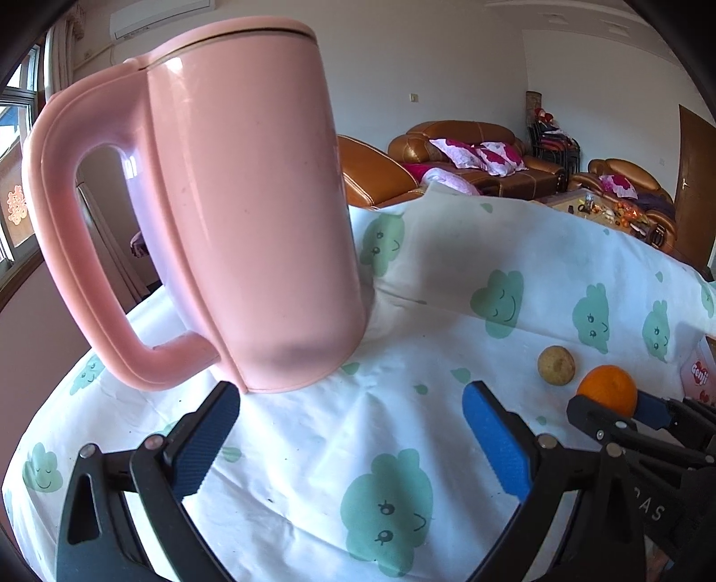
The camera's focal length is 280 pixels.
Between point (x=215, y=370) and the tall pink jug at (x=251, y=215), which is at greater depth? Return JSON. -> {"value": "point (x=215, y=370)"}
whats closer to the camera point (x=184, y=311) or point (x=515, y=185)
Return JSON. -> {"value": "point (x=184, y=311)"}
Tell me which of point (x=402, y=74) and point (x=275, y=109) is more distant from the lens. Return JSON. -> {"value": "point (x=402, y=74)"}
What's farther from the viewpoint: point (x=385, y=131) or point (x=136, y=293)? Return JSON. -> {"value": "point (x=385, y=131)"}
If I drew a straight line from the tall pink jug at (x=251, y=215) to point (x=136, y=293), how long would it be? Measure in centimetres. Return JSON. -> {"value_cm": 210.6}
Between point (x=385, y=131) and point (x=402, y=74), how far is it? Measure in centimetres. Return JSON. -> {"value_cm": 65.8}
